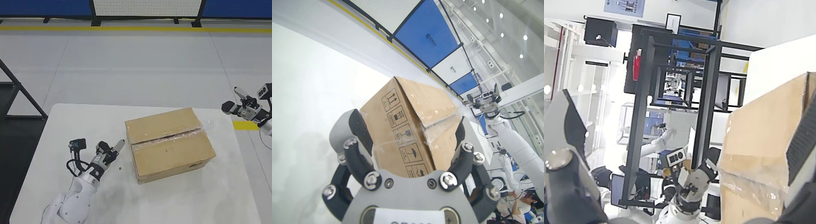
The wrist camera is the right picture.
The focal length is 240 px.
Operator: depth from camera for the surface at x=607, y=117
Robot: 5.757 metres.
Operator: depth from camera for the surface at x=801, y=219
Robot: 0.065 metres.
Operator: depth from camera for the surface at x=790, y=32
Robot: 1.740 metres.
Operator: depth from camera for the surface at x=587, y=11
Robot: 3.865 metres.
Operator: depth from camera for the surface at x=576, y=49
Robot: 5.314 metres.
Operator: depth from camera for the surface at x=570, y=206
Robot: 0.073 metres.
